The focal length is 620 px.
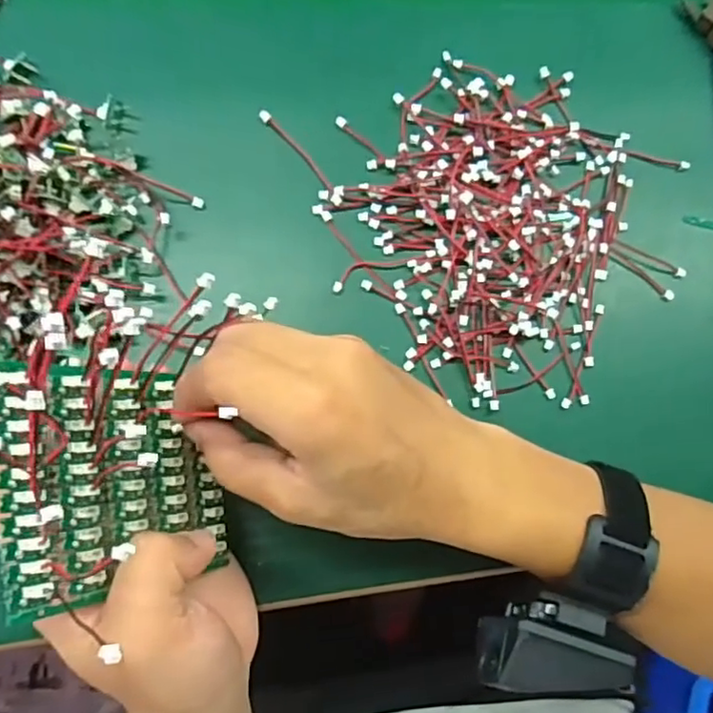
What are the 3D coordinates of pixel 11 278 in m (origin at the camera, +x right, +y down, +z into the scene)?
(-0.139, -0.029, 0.303)

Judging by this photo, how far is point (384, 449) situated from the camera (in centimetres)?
21.5

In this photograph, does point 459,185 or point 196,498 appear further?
point 459,185

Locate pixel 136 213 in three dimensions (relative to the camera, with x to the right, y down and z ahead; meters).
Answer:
(-0.096, -0.063, 0.328)

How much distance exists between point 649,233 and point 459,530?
0.652 feet

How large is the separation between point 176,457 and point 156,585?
57mm

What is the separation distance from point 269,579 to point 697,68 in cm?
35.8

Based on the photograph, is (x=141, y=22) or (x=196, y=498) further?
(x=141, y=22)

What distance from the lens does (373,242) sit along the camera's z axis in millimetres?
323

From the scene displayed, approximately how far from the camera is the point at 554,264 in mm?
313

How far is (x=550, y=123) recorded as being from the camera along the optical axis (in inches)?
13.01

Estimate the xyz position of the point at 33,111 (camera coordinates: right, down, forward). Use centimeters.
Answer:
(-13.5, -10.4, 32.7)

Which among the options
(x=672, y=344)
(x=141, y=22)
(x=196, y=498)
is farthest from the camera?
(x=141, y=22)

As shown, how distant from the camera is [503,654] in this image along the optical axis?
228 millimetres

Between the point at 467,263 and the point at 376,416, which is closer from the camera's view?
the point at 376,416

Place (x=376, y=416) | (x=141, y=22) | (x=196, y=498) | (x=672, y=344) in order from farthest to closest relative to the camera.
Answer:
(x=141, y=22) → (x=672, y=344) → (x=196, y=498) → (x=376, y=416)

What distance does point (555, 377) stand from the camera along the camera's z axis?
12.03 inches

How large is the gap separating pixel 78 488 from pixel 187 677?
0.251 ft

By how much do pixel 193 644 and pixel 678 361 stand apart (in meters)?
0.261

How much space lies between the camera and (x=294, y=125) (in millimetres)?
339

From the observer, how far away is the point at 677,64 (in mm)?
344

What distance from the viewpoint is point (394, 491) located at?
0.724 ft

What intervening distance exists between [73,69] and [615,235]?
0.275 m
